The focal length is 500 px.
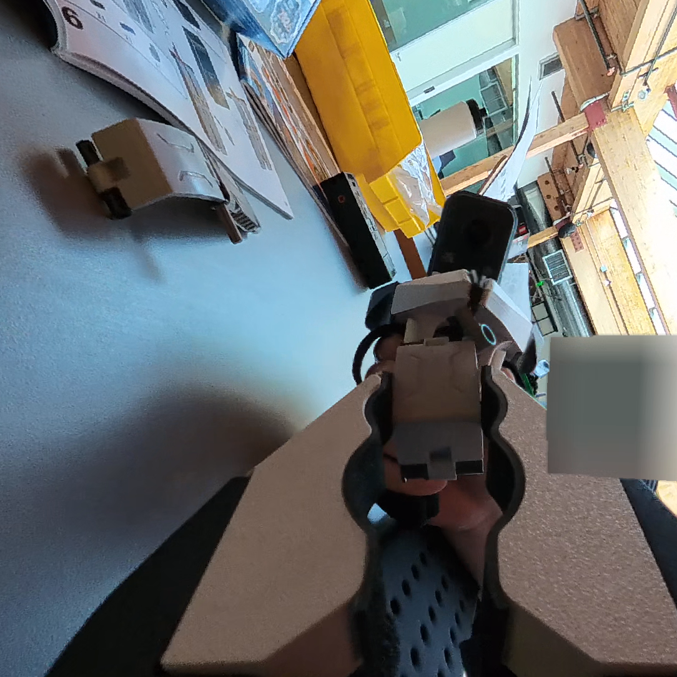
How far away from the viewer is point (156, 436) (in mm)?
162

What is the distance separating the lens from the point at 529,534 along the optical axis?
0.073m

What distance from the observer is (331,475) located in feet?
0.308

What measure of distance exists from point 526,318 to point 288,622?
0.501ft

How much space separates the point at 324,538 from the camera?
80 mm

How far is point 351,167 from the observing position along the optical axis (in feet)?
2.088

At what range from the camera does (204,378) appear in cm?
20.0

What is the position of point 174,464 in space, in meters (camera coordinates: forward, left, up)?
(0.163, 0.048, -0.040)

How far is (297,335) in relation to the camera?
30.0 centimetres

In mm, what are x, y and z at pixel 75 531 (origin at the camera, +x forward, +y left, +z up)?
(125, 59, -46)

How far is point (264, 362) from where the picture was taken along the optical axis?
249 millimetres

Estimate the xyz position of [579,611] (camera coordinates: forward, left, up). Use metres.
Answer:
(0.059, -0.033, -0.037)

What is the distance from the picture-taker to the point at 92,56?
0.221 meters
